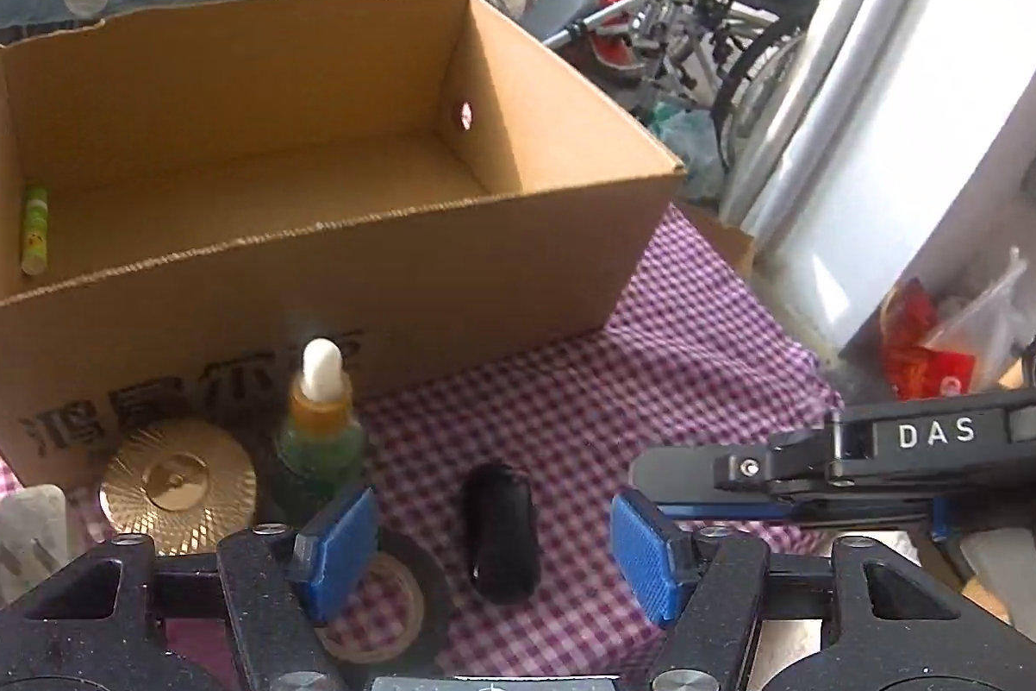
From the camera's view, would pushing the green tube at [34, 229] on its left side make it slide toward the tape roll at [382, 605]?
Yes
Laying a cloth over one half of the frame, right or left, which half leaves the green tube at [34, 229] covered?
Left
